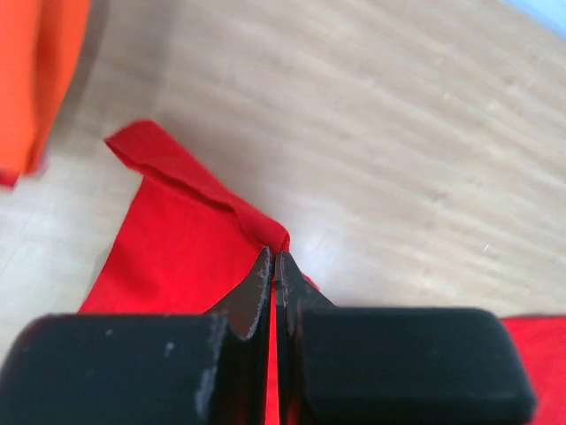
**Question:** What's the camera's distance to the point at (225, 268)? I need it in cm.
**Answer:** roughly 26.4 cm

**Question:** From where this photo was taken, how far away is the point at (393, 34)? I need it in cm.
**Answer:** roughly 25.9 cm

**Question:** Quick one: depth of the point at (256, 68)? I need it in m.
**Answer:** roughly 0.242 m

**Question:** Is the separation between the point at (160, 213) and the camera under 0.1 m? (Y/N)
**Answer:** N

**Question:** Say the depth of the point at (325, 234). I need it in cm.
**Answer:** roughly 27.9 cm

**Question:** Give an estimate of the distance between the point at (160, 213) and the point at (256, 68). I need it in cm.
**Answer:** roughly 12.2 cm

